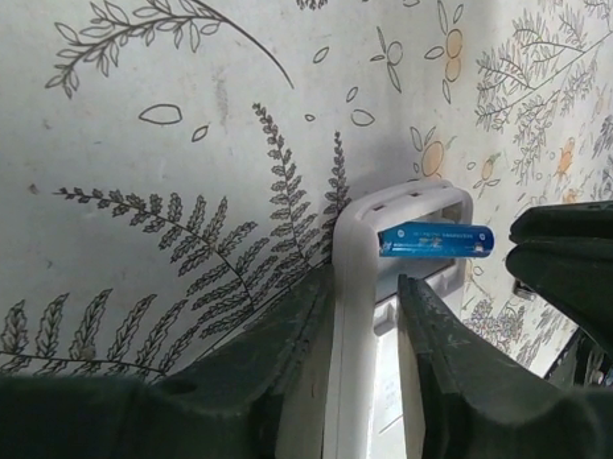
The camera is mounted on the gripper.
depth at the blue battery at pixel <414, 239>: 15.7 cm
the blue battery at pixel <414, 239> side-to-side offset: right 1.3 cm
